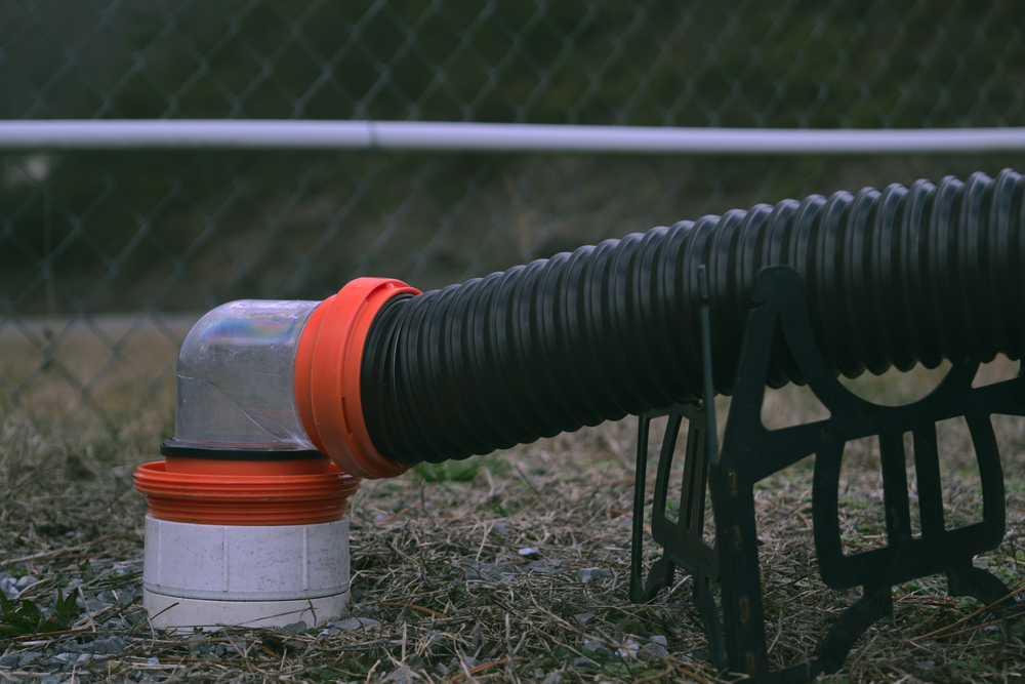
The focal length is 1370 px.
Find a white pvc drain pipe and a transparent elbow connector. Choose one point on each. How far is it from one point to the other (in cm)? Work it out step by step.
White pvc drain pipe: pixel (245, 574), depth ≈ 75.2 cm
Transparent elbow connector: pixel (241, 378), depth ≈ 78.4 cm
Difference in the image plane ≈ 10.7 cm
Depth difference = 78.4 − 75.2 = 3.2 cm
Distance = √(difference in the image plane² + depth difference²) = √(10.7² + 3.2²) = 11.2 cm
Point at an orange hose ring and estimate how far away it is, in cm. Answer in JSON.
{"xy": [342, 376], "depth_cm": 73.4}
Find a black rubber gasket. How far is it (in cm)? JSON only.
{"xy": [234, 452], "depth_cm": 76.0}
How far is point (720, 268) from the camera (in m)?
0.675
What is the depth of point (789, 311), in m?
0.649
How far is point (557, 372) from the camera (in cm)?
71.0
